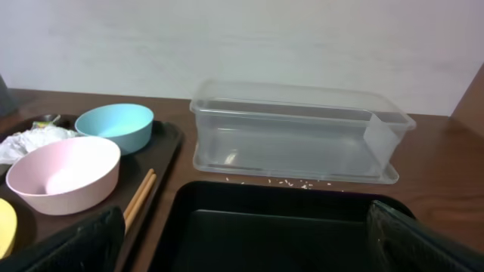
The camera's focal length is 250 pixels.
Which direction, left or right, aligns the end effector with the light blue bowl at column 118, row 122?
Hmm, left.

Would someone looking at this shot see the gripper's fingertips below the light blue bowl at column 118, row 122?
Yes.

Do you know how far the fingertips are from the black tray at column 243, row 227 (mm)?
It measures 212 millimetres.

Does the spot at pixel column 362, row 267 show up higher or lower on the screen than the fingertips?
In the image, the spot at pixel column 362, row 267 appears lower than the fingertips.

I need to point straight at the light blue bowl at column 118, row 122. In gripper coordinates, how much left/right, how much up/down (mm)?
Shift 226 millimetres left and 94 millimetres down.

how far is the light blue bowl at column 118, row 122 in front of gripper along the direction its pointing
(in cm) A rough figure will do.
That'd be 35 centimetres.

